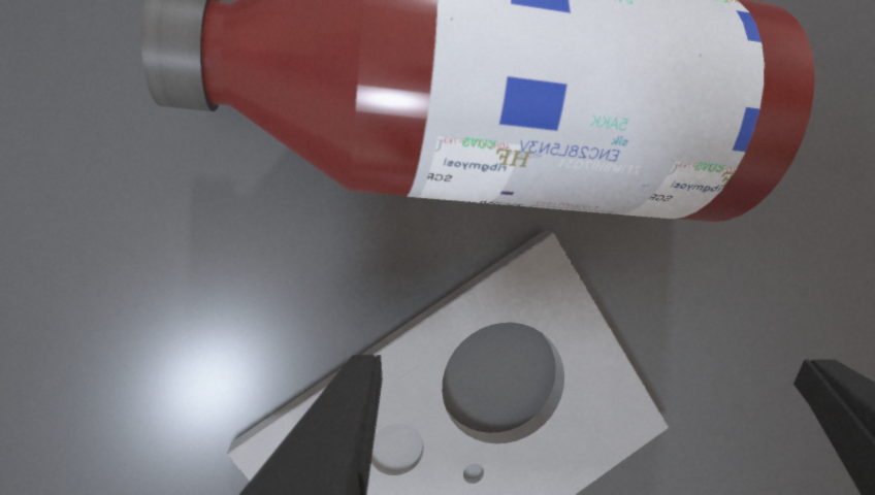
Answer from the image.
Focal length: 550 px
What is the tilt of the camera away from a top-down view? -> Roughly 13 degrees.
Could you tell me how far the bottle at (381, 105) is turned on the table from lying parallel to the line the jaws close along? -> Roughly 5 degrees.
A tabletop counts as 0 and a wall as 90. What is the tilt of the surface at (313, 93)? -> Roughly 37 degrees.
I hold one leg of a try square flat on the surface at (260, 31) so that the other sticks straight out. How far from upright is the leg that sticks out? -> Roughly 33 degrees.
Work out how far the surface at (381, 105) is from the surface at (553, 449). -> Roughly 148 millimetres.
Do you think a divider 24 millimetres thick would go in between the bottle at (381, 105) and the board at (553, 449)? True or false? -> False.
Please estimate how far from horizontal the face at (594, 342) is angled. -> Roughly 0 degrees.
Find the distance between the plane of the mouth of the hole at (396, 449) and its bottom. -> Roughly 3 millimetres.
